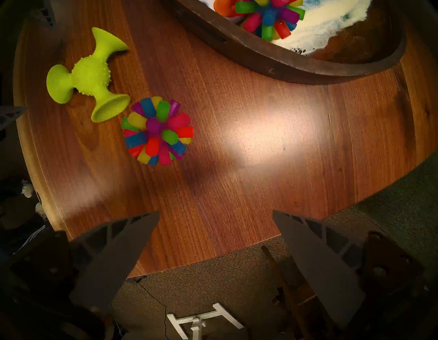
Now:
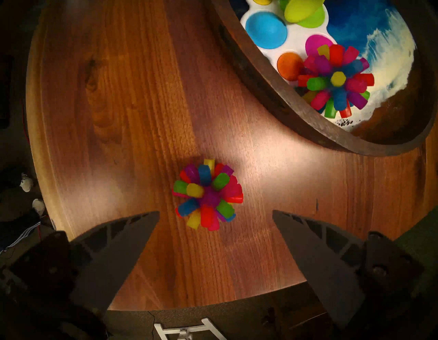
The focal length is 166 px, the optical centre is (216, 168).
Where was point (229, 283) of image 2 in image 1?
[206, 236]
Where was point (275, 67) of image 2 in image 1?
[211, 8]
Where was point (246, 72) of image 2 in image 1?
[184, 16]
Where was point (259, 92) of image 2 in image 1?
[200, 32]
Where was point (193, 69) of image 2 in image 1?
[141, 28]
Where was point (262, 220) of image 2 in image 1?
[228, 164]
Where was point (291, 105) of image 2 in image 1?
[223, 31]
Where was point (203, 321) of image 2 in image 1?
[214, 306]
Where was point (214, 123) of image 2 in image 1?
[165, 70]
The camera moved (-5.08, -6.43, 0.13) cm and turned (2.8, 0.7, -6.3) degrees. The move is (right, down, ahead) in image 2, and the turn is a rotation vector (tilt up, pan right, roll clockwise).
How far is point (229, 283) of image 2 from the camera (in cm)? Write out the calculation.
Match in image 1: (206, 236)
Lens distortion: too large to triangulate
Depth by eye ≈ 24.0 cm
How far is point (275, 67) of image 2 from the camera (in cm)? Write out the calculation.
Match in image 1: (211, 8)
Lens distortion: too large to triangulate
Depth by eye ≈ 17.2 cm
